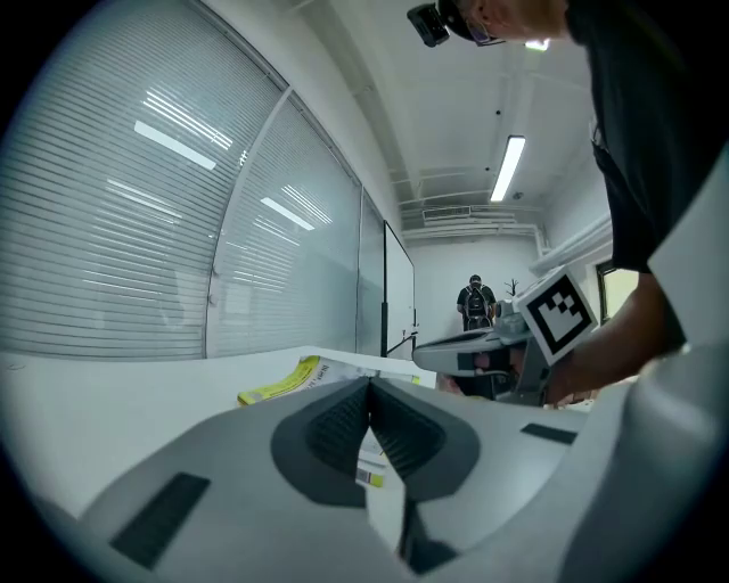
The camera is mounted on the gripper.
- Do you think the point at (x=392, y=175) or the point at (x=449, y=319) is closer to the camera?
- The point at (x=392, y=175).
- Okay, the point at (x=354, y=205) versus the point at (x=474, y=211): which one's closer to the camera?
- The point at (x=354, y=205).
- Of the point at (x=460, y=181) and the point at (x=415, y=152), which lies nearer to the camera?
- The point at (x=415, y=152).
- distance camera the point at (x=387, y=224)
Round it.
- 4 feet.
